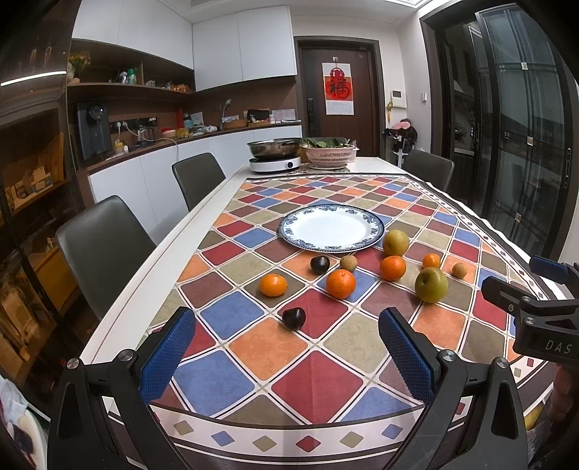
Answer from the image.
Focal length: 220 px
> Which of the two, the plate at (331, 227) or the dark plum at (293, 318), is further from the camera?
The plate is the farther one.
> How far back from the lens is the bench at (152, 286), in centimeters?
Roughly 34.1 centimeters.
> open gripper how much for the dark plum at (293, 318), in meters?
Around 0.028 meters across.
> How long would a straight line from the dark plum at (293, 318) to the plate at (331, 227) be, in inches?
Somewhere around 10.5 inches.
